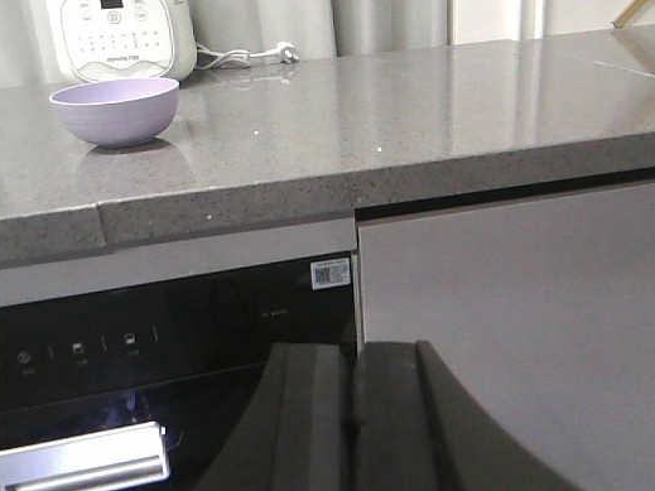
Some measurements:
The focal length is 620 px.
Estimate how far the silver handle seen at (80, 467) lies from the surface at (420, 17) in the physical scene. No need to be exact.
About 95 cm
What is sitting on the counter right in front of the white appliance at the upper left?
A light purple bowl.
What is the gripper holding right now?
The gripper isn't holding anything.
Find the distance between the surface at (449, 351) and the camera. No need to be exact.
About 70 cm
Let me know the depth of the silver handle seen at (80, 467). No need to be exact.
About 67 cm
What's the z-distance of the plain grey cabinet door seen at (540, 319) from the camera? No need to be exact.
About 71 cm
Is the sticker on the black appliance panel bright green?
No, it's white.
